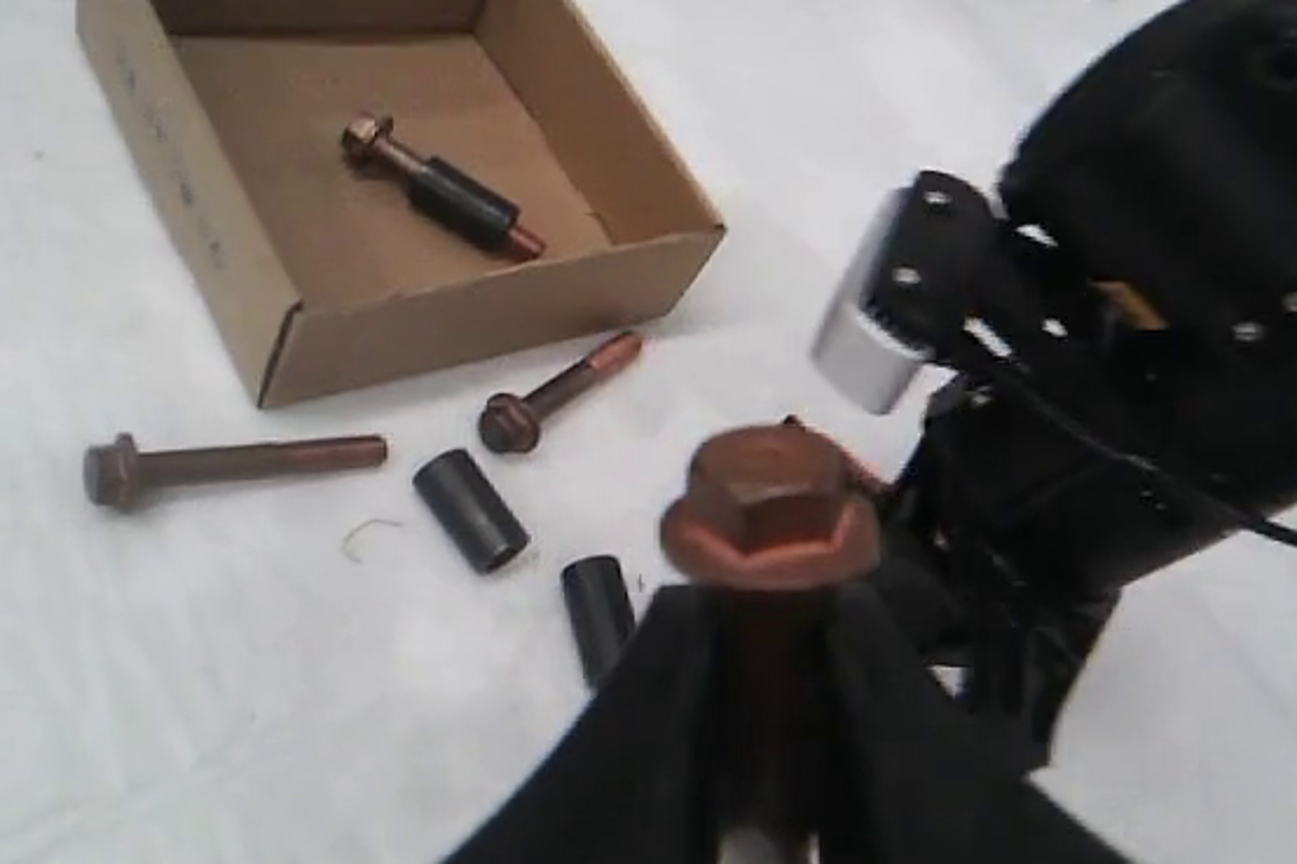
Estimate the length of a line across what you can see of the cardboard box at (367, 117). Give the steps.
Actual size ≈ 15.5 cm
Edges: (142, 170), (609, 61)
Size in the image = √((609 - 142)² + (170 - 61)²) = 480 px
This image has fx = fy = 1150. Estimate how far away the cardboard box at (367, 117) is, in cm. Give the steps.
Distance from the camera = focal length · actual size / size in the image = 1150 · 15.5 / 480 = 37.1 cm
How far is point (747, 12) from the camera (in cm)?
57.2
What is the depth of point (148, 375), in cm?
31.6
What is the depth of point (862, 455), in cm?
42.4
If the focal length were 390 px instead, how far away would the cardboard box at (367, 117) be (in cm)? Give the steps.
Distance from the camera = focal length · actual size / size in the image = 390 · 15.5 / 480 = 12.6 cm
